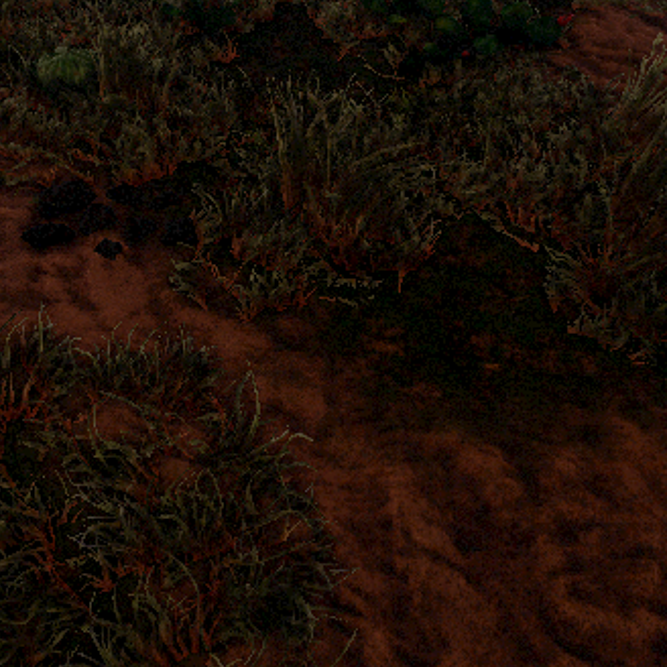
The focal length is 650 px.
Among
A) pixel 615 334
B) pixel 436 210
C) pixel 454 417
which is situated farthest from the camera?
pixel 436 210

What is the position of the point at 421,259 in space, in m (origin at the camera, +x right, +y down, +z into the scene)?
(0.29, -0.27, 2.37)

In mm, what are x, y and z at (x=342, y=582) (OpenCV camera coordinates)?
(3, 555, 1584)

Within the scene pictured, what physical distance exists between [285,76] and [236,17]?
55 centimetres

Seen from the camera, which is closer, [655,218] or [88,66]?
[655,218]

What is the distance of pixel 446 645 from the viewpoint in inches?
60.8

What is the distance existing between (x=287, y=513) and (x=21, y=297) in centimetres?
113

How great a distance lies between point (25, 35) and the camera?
117 inches

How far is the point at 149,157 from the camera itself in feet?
8.19

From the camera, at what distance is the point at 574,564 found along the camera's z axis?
1.74 metres

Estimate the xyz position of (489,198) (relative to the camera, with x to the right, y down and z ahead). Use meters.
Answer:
(0.56, -0.53, 2.58)

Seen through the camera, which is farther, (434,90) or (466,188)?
(434,90)

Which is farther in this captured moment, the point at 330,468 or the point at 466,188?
the point at 466,188

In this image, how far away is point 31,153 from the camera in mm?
2443

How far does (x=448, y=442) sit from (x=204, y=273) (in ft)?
3.04

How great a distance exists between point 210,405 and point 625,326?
1.29 metres

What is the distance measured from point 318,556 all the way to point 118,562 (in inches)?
18.3

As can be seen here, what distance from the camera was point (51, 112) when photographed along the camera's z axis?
2.73 m

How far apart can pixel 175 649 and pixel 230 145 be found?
1.99 meters

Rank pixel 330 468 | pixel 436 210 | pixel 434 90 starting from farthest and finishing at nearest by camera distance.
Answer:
pixel 434 90 > pixel 436 210 > pixel 330 468

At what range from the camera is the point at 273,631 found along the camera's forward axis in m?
1.48

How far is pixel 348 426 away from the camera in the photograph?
187 cm

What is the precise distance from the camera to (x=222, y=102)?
9.12 ft
